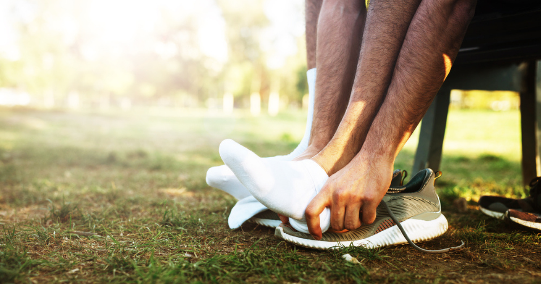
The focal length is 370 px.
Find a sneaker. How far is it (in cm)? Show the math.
Position in the image: (383, 228)
Edge pixels: (280, 238), (440, 205)
Size in the image = √((440 − 280)² + (238 − 205)²) = 163 px
Actual size ≈ 27.1 cm
Distance from the camera = focal length × actual size ÷ size in the image = 370 × 27.1 ÷ 163 = 61.5 cm
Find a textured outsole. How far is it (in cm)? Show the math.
Position in the image: (381, 237)
Edge pixels: (276, 235), (446, 229)
Size in the image = √((446 − 276)² + (235 − 229)²) = 170 px
Actual size ≈ 27.4 cm
Distance from the camera = focal length × actual size ÷ size in the image = 370 × 27.4 ÷ 170 = 59.6 cm
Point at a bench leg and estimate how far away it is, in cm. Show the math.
Position in the image: (432, 132)
Edge pixels: (415, 173), (444, 84)
Size in the image = √((444 − 415)² + (173 − 84)²) = 94 px
Actual size ≈ 24.4 cm
Distance from the camera = focal length × actual size ÷ size in the image = 370 × 24.4 ÷ 94 = 96.0 cm
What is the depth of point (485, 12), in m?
0.691
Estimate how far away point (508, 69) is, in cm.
99.8
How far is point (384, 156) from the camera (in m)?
0.582
